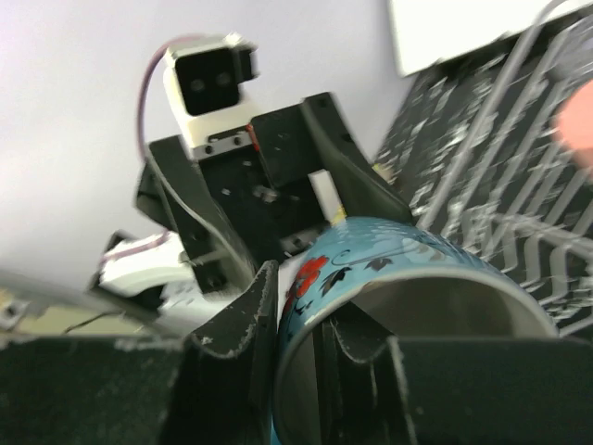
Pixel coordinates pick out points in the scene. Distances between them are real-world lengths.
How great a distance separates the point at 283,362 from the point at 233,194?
156mm

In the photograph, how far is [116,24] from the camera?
0.671 m

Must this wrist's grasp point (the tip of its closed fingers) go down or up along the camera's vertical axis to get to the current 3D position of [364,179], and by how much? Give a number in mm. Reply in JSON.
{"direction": "up", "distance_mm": 44}

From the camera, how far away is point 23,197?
715 mm

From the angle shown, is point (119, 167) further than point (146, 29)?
Yes

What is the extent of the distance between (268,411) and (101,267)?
0.487 m

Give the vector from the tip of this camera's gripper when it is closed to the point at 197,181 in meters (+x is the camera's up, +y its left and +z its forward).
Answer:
(0.045, 0.056, 0.054)

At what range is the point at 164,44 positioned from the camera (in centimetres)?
69.9

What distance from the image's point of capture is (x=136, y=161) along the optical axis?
74.6 cm

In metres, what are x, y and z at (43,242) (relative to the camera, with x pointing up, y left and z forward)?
(-0.033, 0.535, 0.748)

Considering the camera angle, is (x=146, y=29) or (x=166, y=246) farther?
(x=146, y=29)

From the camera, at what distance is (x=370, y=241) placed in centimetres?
11.5

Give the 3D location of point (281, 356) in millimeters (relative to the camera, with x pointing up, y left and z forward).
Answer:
(-35, 5, 97)

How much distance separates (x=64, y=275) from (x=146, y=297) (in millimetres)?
391

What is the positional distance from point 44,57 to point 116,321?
52.7 centimetres

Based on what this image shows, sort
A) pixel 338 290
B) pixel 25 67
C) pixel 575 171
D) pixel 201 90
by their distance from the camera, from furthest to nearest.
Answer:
1. pixel 25 67
2. pixel 575 171
3. pixel 201 90
4. pixel 338 290

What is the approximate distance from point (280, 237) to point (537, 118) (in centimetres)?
42.6

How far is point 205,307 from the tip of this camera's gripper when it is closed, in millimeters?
419

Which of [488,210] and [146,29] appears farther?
[146,29]

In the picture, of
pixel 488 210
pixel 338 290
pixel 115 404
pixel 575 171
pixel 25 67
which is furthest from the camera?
pixel 25 67

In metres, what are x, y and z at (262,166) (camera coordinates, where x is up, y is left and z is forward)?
(0.040, 0.025, 0.241)

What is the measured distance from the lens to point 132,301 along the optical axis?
0.506 meters

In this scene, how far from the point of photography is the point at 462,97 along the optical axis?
62.5cm

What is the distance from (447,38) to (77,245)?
2.746ft

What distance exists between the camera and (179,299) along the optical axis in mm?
532

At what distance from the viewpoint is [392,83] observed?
0.823 metres

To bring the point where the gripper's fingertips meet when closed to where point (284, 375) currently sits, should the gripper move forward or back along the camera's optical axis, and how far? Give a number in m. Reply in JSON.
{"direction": "back", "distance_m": 0.052}
